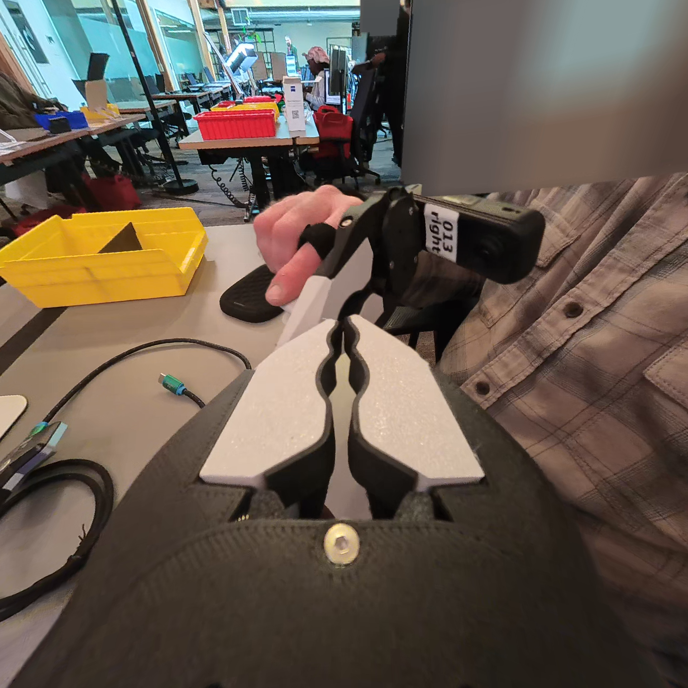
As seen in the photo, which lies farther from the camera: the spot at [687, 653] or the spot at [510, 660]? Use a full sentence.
Between the spot at [687, 653] and the spot at [510, 660], the one lying at greater depth is the spot at [687, 653].

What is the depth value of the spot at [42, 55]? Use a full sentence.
The camera's distance to the spot at [42, 55] comes out to 15.4 ft.

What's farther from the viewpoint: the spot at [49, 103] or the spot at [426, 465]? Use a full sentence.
Seen from the camera, of the spot at [49, 103] and the spot at [426, 465] the further one is the spot at [49, 103].

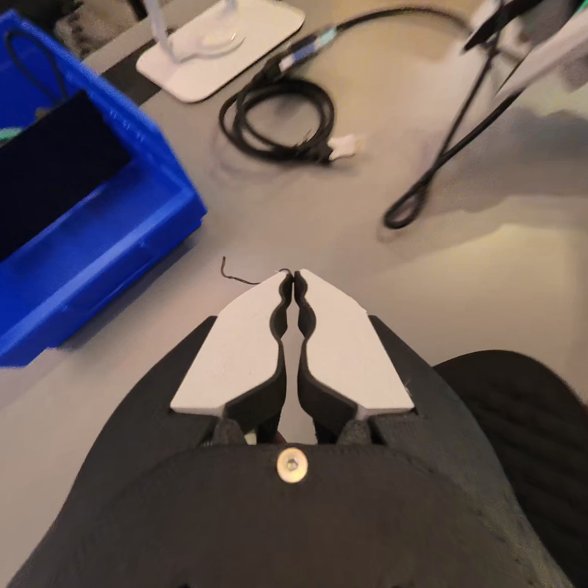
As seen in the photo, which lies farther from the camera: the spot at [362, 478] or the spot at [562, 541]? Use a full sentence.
Between the spot at [362, 478] and the spot at [562, 541], the one lying at greater depth is the spot at [562, 541].

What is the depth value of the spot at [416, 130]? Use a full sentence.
The camera's distance to the spot at [416, 130] comes out to 0.9 ft.

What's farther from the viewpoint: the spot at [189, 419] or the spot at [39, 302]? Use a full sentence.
Seen from the camera, of the spot at [189, 419] and the spot at [39, 302] the further one is the spot at [39, 302].

